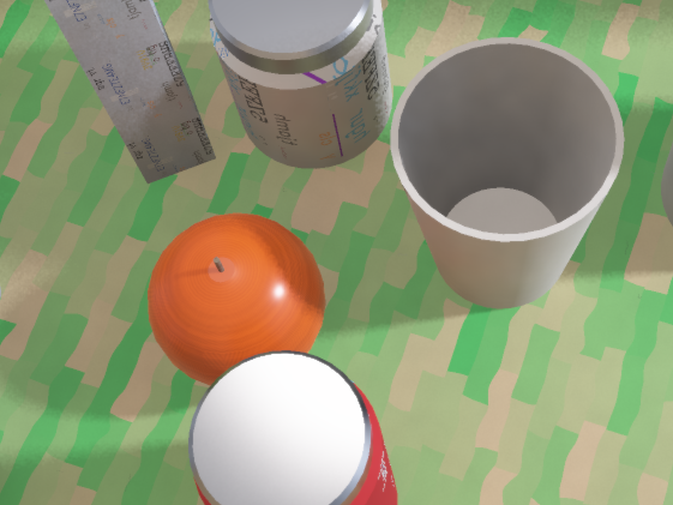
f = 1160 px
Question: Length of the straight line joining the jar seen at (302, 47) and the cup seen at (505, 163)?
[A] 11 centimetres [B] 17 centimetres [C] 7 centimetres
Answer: A

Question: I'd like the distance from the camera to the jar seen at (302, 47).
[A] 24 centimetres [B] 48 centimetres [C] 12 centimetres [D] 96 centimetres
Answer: B

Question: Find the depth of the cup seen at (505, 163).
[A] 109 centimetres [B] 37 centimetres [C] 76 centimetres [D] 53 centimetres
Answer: D

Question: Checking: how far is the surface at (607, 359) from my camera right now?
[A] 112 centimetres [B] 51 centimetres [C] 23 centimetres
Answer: B

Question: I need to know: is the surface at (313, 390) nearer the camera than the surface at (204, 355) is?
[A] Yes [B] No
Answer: A

